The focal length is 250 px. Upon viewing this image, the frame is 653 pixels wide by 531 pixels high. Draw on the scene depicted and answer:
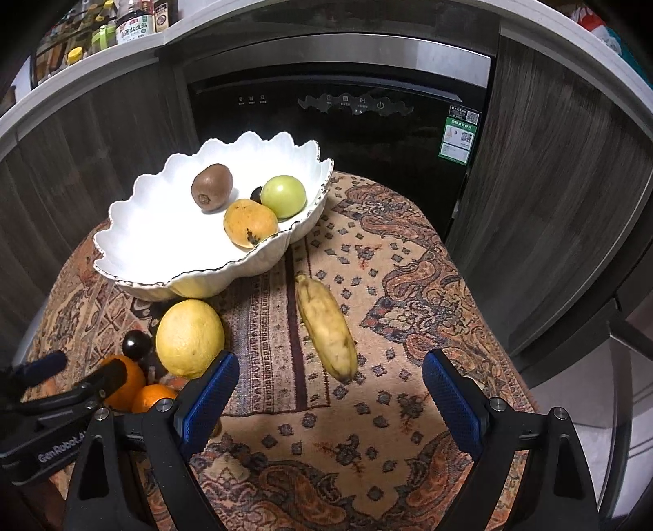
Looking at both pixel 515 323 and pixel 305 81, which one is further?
pixel 515 323

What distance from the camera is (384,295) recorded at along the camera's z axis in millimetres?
219

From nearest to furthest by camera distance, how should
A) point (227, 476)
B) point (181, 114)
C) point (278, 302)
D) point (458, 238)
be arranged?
point (227, 476), point (278, 302), point (458, 238), point (181, 114)

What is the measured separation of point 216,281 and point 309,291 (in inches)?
2.87

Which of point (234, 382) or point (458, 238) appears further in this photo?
point (458, 238)

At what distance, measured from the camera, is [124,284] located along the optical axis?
0.466 ft

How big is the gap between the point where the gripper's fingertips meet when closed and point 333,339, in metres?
0.041

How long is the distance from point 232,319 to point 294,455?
125 mm

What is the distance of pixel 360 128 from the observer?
34.1 cm

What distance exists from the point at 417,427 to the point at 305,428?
0.078 m

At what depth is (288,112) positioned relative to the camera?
0.364 metres

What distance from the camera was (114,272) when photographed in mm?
173

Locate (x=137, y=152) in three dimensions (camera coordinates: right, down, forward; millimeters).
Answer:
(-435, -290, 389)

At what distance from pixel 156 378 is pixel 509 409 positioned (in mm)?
241

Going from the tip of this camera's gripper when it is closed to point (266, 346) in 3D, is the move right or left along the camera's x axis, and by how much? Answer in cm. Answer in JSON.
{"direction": "left", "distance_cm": 5.1}

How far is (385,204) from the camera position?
0.303m

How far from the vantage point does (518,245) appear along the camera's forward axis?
1.134 feet

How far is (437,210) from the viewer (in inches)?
15.30

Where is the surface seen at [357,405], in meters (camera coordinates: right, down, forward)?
(0.019, 0.087, 0.160)

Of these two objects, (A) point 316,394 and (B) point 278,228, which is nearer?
(A) point 316,394

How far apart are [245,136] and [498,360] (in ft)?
1.404

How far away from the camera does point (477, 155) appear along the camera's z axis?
11.20 inches

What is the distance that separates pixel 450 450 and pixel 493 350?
0.114 meters

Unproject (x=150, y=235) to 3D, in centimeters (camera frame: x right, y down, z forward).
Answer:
(-23.3, -5.9, 26.4)

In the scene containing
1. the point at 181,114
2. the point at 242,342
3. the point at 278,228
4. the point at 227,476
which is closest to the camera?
the point at 227,476

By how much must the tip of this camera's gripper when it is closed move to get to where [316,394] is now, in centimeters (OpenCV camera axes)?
(-1.0, 4.4, 3.8)

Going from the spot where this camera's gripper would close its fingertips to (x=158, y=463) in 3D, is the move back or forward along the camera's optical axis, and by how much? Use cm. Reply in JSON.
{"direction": "back", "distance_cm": 8.7}
